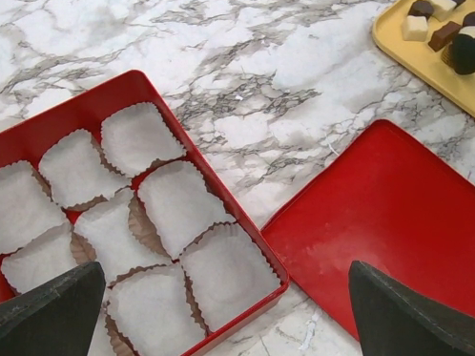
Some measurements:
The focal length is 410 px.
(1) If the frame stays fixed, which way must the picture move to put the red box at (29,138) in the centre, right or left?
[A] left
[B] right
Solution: B
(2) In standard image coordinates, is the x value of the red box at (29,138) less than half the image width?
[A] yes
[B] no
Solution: A
